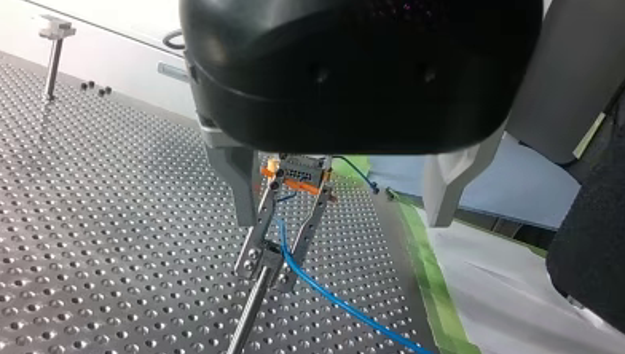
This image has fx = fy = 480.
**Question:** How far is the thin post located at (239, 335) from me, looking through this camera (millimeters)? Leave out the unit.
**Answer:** 263

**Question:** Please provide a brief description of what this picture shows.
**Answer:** A robot gripper with two grey fingers is positioned above a perforated metal surface, near a small orange and dark grey component held by a metal fixture, with a blue cable and green tape nearby.

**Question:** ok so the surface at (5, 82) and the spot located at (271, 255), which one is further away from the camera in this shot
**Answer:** surface at (5, 82)

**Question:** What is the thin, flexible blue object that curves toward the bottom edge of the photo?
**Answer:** A blue cable or tube

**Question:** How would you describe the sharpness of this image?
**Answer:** Somewhat soft and low in resolution

